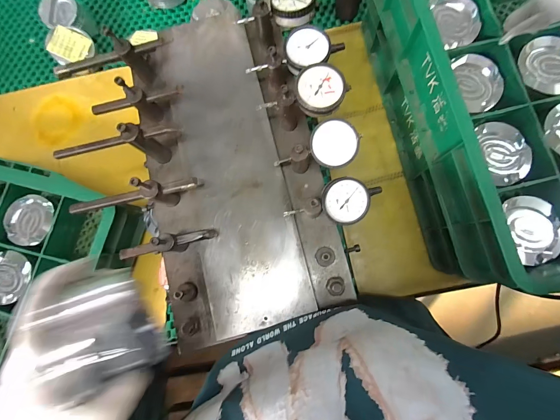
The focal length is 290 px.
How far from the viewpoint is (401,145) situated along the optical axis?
0.506 m

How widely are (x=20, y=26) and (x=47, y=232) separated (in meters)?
0.506

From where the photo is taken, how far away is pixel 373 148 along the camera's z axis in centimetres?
52.7

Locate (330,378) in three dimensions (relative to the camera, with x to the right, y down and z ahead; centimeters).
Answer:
(3.5, 11.5, 19.6)

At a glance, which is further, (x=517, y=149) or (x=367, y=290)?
(x=367, y=290)

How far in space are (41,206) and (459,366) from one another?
0.595m

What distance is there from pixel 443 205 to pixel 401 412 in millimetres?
303

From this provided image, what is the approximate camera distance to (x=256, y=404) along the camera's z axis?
20.4cm

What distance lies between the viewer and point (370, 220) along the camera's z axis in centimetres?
49.7

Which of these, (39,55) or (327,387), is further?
(39,55)

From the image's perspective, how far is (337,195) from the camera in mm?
328

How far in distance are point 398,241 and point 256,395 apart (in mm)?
380

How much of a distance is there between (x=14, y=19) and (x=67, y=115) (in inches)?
10.95

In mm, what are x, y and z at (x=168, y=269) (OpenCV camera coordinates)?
(-138, 73, 367)

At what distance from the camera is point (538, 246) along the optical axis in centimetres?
32.8

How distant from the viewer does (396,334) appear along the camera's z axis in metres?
0.219

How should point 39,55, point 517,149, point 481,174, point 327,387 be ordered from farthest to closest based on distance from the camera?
point 39,55, point 517,149, point 481,174, point 327,387

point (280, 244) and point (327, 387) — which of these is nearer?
point (327, 387)

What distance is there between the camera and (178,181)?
0.378 meters

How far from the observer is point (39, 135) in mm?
585

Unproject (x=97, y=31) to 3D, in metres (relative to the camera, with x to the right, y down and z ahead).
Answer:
(-0.383, -0.379, 0.614)

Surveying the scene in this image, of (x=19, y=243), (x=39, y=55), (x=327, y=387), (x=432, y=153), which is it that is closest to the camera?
(x=327, y=387)

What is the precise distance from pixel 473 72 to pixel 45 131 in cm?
75.5
